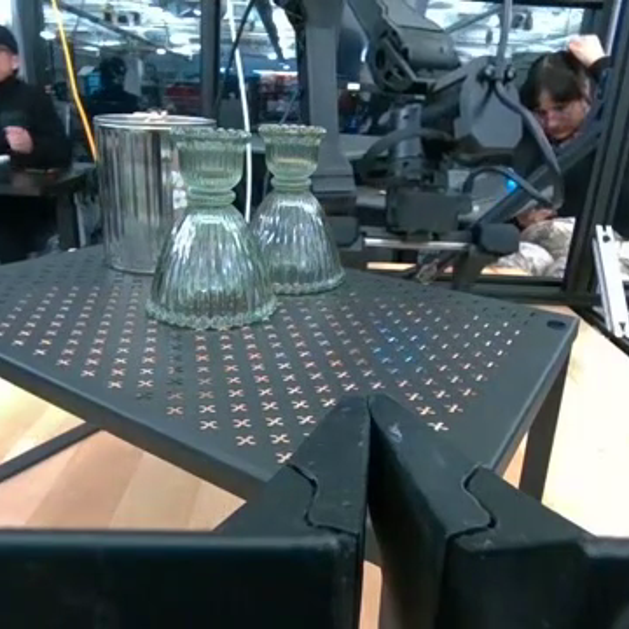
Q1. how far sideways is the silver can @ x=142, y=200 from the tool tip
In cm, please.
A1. 11.2 cm to the left.

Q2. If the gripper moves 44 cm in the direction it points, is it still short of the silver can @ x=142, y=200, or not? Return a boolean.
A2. False

